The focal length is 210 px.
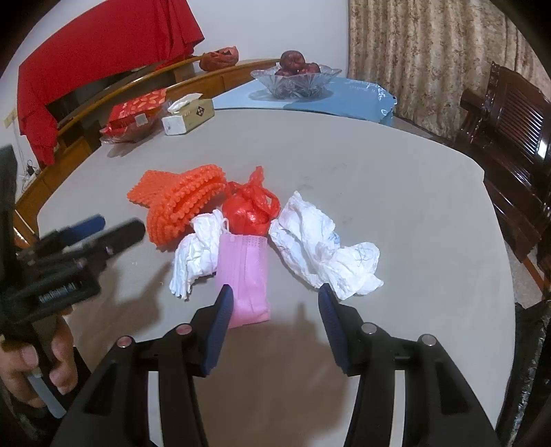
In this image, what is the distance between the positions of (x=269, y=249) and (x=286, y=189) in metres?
0.092

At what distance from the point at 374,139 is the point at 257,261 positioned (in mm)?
319

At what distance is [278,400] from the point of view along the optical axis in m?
0.120

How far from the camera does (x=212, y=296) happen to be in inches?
7.11

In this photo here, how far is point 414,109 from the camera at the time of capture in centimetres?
145.5

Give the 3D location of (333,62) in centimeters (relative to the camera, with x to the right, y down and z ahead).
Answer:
(61.7, -184.4, 164.5)

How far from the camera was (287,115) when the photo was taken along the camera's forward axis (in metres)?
0.429

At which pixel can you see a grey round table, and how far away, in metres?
[396, 193], 0.240 metres

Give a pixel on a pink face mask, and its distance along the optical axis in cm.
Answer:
(246, 275), 16.2 cm

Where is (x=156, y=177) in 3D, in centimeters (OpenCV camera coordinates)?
(-19.2, -9.1, 29.5)

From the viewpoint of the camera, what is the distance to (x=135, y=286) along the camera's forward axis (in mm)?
193

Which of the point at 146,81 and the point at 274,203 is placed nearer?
the point at 274,203

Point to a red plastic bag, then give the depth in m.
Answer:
(248, 213), 0.197 m

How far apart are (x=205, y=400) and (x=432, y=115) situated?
231.7cm

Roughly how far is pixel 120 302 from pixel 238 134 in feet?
1.180

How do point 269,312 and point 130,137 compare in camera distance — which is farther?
point 130,137

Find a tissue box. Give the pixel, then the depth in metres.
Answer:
(188, 115), 0.417 metres

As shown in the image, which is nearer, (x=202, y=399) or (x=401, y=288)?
(x=202, y=399)

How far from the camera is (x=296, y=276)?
185 millimetres

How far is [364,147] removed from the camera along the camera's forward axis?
0.314 metres

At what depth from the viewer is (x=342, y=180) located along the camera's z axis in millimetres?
263

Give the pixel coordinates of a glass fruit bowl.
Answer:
[296, 81]
